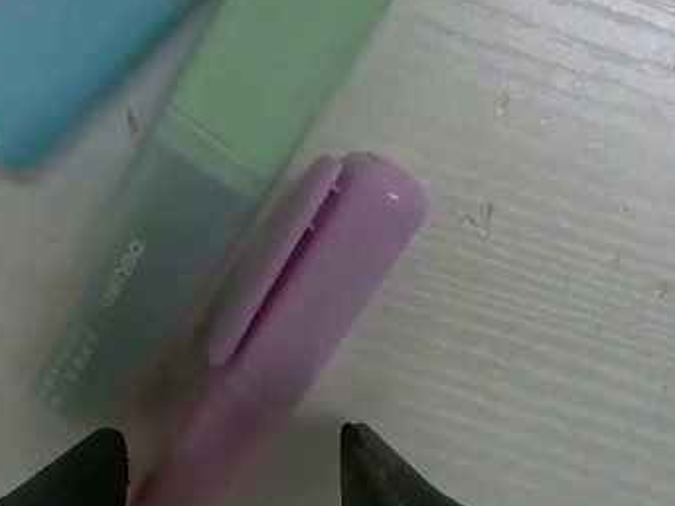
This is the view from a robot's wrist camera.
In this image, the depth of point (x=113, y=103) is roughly 14.4 centimetres.
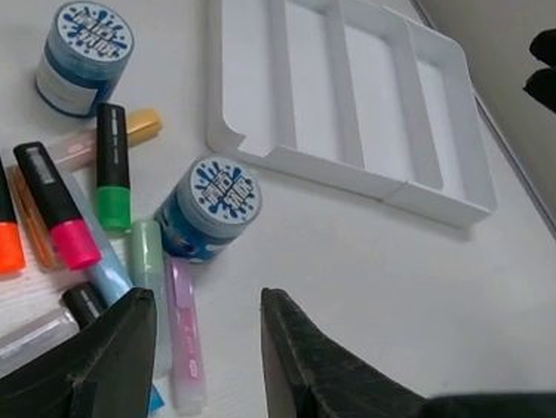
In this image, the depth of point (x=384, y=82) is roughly 72.8 centimetres.
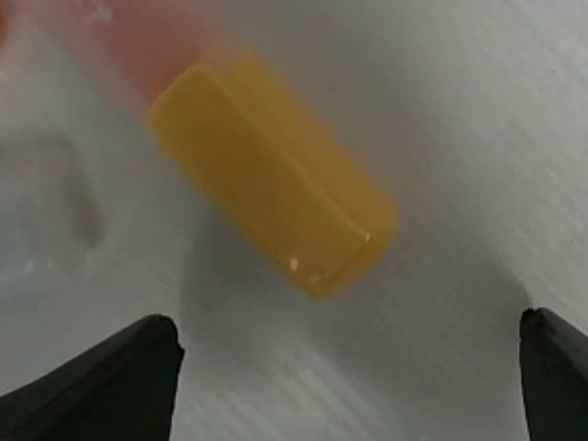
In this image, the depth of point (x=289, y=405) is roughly 16.1 centimetres.
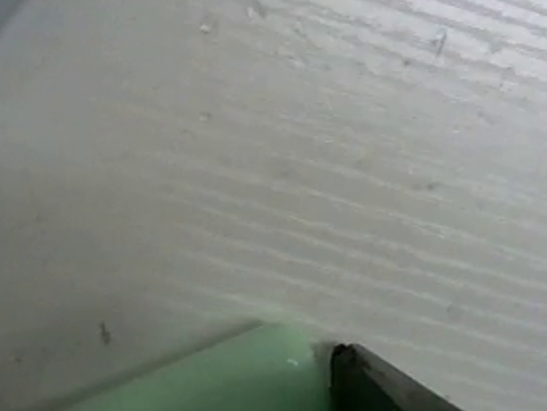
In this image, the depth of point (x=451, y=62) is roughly 14.5 centimetres.
